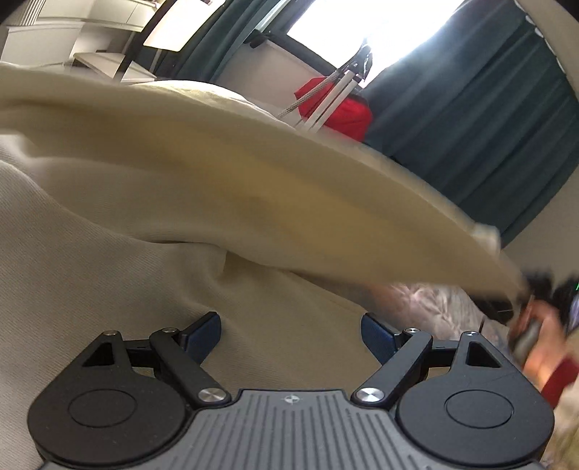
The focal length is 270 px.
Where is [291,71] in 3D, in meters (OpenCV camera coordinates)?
(0.002, -1.091, 1.362)

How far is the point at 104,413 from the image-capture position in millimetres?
44

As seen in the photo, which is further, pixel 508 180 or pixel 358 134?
pixel 508 180

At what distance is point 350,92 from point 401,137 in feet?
1.645

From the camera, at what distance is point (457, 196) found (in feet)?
5.120

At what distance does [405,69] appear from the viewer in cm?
119.4

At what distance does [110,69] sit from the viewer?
0.784m

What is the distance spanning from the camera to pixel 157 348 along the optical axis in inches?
3.25

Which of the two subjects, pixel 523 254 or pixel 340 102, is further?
pixel 523 254

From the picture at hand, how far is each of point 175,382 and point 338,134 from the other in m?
1.352

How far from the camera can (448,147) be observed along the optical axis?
141.4 centimetres

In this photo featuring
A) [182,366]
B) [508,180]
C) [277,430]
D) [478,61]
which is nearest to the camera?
[277,430]

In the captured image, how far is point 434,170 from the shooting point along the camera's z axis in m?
1.525

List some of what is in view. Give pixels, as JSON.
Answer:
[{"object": "cream garment", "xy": [203, 169]}, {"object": "bright window", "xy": [362, 21]}, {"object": "white metal stand", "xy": [328, 99]}]

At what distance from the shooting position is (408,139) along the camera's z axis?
1431 millimetres

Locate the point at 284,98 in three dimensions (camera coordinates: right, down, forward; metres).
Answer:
(-0.044, -0.932, 1.452)

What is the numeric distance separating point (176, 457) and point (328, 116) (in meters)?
1.337

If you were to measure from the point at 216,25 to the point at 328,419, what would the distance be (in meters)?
1.808
